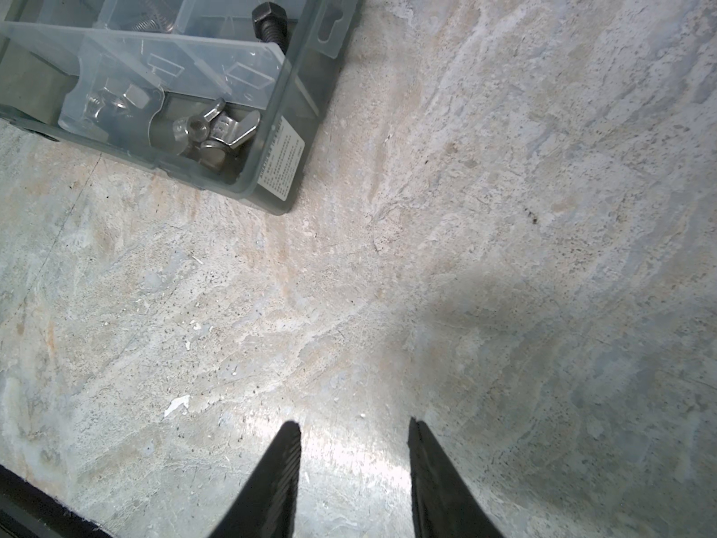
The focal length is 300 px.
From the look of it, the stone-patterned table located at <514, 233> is 149 mm from the camera.
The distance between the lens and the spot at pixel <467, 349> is 147 mm.
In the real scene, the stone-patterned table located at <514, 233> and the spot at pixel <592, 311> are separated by 45 mm, point to point.
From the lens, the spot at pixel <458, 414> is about 144 mm away.
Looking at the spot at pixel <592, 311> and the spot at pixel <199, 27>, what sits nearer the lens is the spot at pixel <592, 311>.
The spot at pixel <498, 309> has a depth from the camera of 146 mm.
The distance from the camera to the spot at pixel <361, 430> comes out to 156 mm.
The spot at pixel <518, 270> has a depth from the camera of 146 mm.
